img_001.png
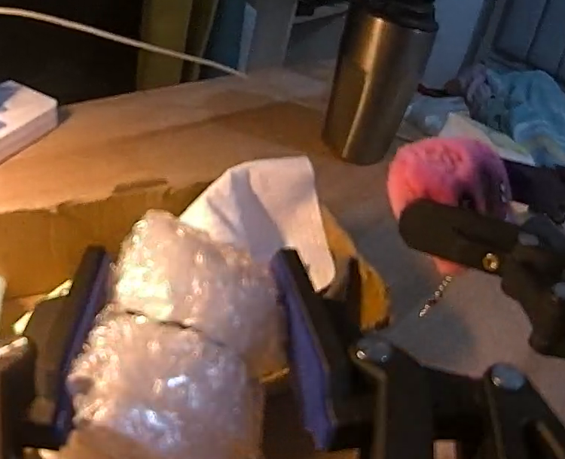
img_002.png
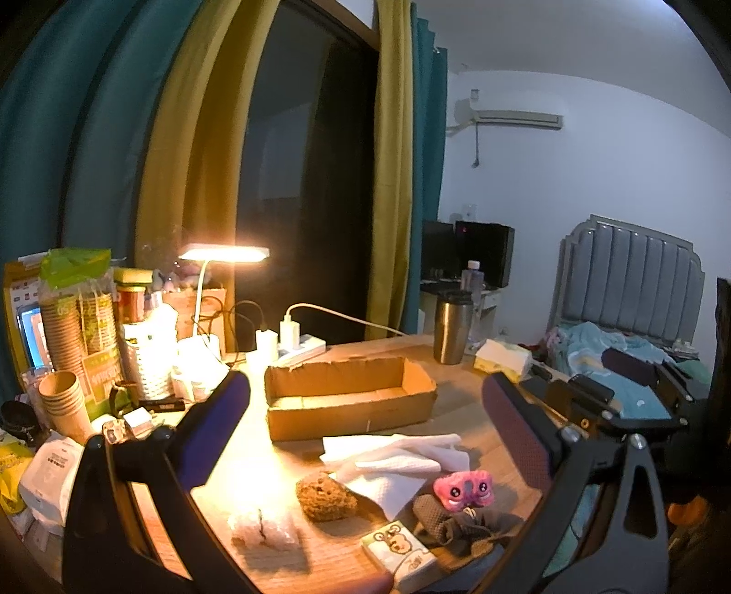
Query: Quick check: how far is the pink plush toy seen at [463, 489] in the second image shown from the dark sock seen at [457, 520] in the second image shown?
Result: Around 5 centimeters.
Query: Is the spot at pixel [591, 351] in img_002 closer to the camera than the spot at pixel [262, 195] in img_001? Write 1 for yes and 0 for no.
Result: 0
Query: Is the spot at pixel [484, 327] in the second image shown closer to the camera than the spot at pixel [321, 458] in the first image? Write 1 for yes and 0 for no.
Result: 0
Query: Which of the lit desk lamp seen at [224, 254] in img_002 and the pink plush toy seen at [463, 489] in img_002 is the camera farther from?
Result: The lit desk lamp.
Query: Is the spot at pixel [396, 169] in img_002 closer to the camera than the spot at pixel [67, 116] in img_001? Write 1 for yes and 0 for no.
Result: 0
